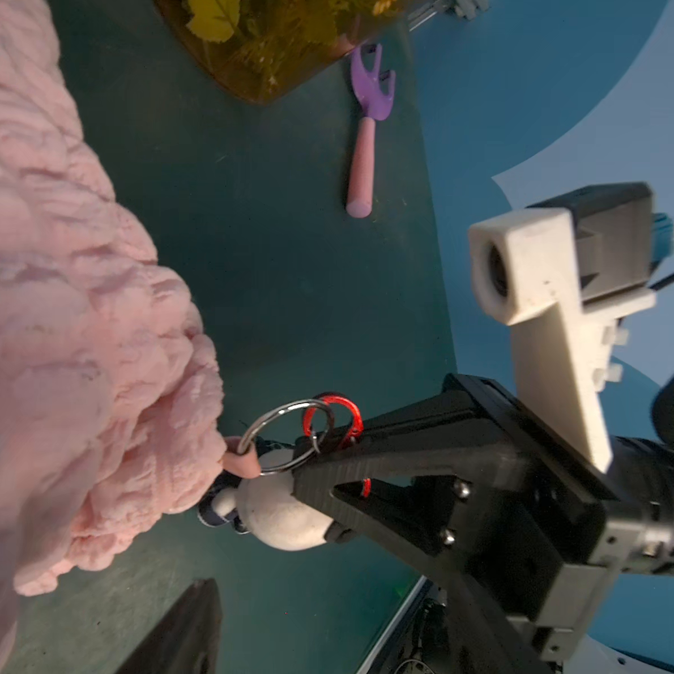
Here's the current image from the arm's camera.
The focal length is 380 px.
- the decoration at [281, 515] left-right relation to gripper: left
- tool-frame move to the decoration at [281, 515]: 22 mm to the left / 34 mm down / 49 mm forward
